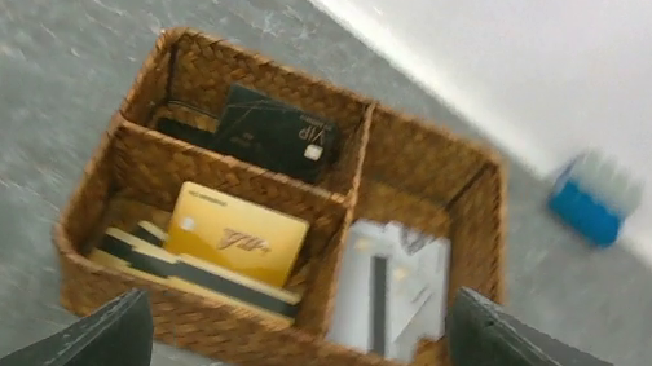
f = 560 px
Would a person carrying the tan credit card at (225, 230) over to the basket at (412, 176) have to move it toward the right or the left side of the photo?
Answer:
right
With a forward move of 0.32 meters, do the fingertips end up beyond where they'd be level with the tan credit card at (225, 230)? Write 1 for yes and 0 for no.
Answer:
1
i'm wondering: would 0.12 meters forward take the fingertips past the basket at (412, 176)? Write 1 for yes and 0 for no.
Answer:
0
